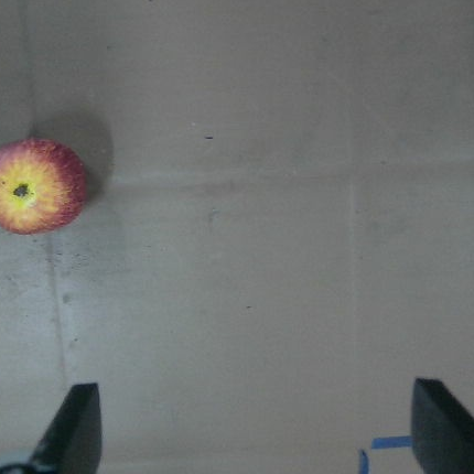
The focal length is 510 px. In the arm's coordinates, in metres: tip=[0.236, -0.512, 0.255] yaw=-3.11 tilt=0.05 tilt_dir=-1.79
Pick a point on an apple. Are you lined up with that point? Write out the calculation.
Apple: pixel (38, 175)
Spot straight below the gripper: (227, 259)
Gap right in the image ≈ -0.128 m
Gap up in the image ≈ 0.071 m
Image right, in the arm's axes = (cos(yaw), sin(yaw)) = (cos(-3.11), sin(-3.11)) = (-1.000, -0.032)
Image up, in the arm's axes = (-sin(yaw), cos(yaw)) = (0.032, -1.000)
Move = gap right · image right + gap up · image up = -0.128 · (-1.000, -0.032) + 0.071 · (0.032, -1.000) = (0.130, -0.067) m
Goal = tip + move = (0.236, -0.512) + (0.130, -0.067) = (0.366, -0.579) m
Distance to move = √(0.130² + (-0.067)²) = 0.146 m
Lined up (within 0.02 m)? 0.146 ≥ 0.02, so no
